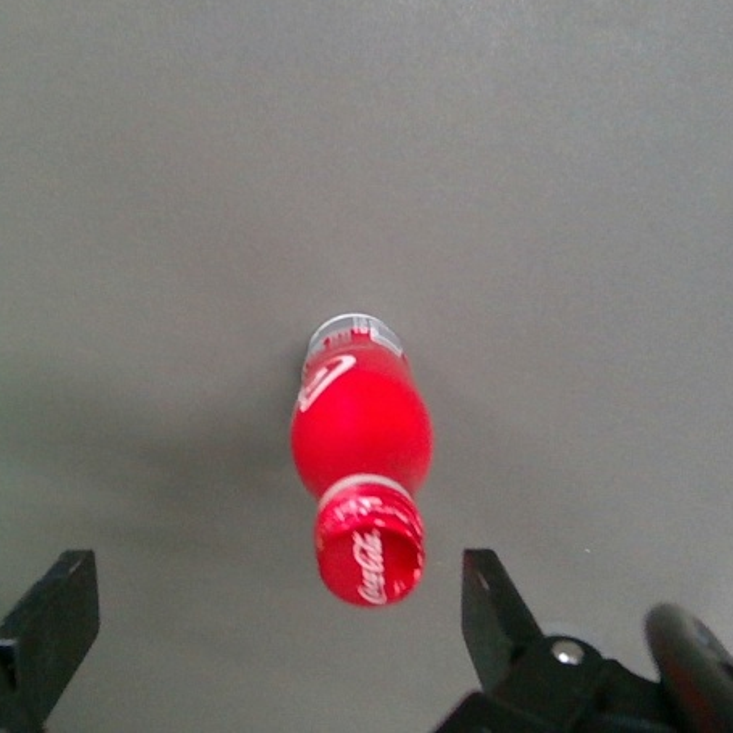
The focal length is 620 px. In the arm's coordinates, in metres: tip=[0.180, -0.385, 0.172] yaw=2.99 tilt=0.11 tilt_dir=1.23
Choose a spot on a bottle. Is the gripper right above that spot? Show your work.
Bottle: at (360, 427)
Spot straight below the gripper: (301, 365)
Error right in the image ≈ 0.024 m
Error up in the image ≈ 0.018 m, ignoring height (the point only appears below the landing spot because of the viewpoint)
Image right, in the arm's axes = (cos(yaw), sin(yaw)) = (cos(2.99), sin(2.99)) = (-0.989, 0.151)
Image up, in the arm's axes = (-sin(yaw), cos(yaw)) = (-0.151, -0.989)
Move = error right · image right + error up · image up = 0.024 · (-0.989, 0.151) + 0.018 · (-0.151, -0.989) = (-0.026, -0.014) m
Target = tip + move = (0.180, -0.385) + (-0.026, -0.014) = (0.154, -0.399) m
Length of the move = √((-0.026)² + (-0.014)²) = 0.030 m
Lined up (within 0.02 m)? 0.030 ≥ 0.02, so no
